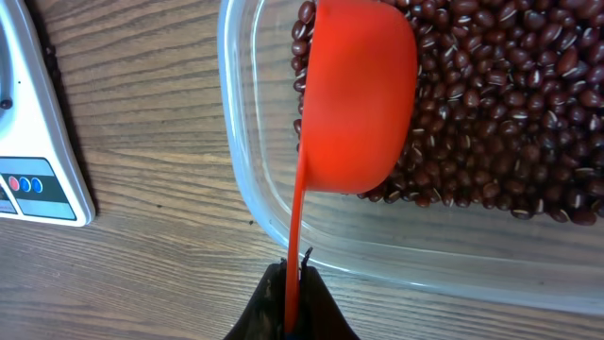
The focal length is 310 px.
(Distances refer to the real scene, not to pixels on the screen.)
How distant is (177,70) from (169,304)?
194 millimetres

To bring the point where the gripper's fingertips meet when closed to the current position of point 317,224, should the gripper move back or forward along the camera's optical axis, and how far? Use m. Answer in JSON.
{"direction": "forward", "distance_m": 0.095}

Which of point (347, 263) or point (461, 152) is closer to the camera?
point (461, 152)

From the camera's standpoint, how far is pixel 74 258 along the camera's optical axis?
28.4cm

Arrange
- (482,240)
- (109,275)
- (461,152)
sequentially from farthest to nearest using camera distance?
(109,275)
(482,240)
(461,152)

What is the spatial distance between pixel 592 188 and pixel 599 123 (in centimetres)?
2.4

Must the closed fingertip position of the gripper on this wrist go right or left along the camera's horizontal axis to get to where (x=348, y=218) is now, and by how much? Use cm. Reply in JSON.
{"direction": "right", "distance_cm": 2.9}

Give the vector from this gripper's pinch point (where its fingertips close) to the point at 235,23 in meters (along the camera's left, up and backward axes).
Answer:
(0.019, 0.079, 0.003)

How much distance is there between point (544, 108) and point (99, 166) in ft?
0.906

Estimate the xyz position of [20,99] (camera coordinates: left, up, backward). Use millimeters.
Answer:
(191, 47, -208)

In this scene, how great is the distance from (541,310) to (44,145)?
328mm

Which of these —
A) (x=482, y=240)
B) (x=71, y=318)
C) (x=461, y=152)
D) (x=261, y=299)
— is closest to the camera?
(x=261, y=299)

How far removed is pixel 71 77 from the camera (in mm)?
218

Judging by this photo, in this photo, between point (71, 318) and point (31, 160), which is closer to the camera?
point (31, 160)

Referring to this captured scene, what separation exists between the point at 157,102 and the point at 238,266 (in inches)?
4.97

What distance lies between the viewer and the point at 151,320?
275 mm

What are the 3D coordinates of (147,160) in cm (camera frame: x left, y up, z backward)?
(10.8, 0.6, -21.8)

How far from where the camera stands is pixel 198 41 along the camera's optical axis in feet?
0.585

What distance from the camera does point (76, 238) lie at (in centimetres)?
27.3

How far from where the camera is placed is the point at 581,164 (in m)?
0.108

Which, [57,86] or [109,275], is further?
[109,275]

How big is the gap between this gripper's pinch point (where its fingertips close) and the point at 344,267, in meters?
0.100

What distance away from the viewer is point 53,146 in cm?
21.6

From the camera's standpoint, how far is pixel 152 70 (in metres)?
0.194

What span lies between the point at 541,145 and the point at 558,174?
1.2cm

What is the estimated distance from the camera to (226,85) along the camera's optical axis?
0.099 m

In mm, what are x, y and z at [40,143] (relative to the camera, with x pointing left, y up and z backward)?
(185, 18, -217)
